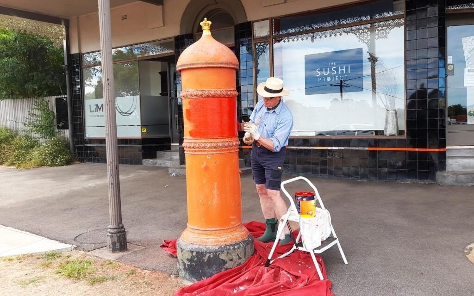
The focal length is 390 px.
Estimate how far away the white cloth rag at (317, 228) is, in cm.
336.3
